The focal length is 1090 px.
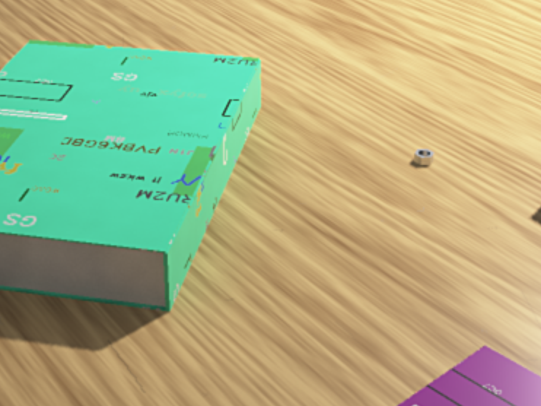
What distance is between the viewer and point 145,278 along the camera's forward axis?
48.0 cm

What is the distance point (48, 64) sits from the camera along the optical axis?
0.638m

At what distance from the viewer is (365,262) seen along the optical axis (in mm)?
521

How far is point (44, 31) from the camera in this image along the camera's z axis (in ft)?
2.517

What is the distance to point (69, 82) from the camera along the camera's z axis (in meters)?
0.617

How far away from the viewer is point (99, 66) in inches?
25.05

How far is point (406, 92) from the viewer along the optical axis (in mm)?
685

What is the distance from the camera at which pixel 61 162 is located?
0.535 metres
